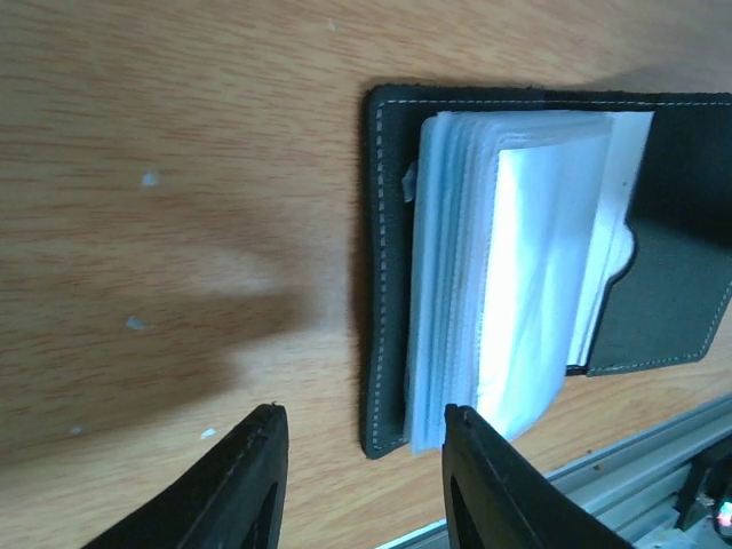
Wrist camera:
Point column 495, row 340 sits 12 cm from the camera.
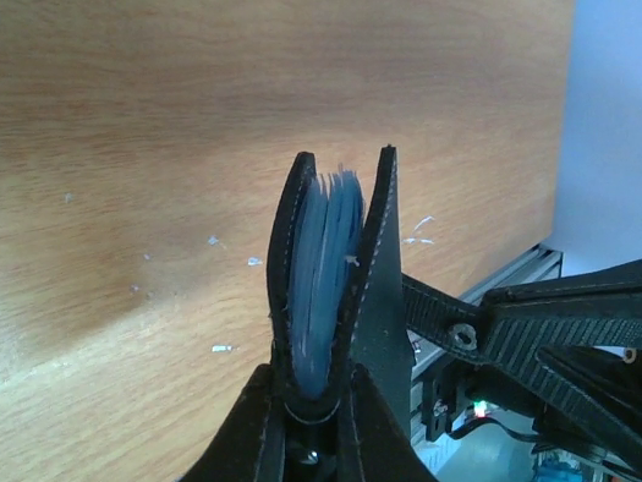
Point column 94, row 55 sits 17 cm from the camera.
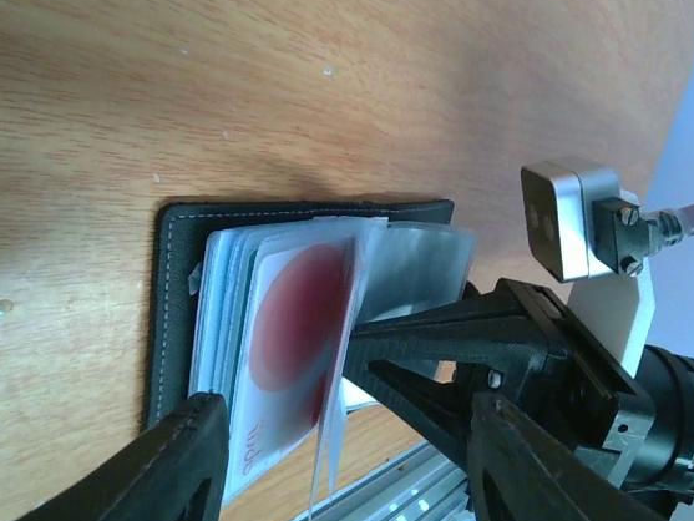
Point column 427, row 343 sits 18 cm from the camera.
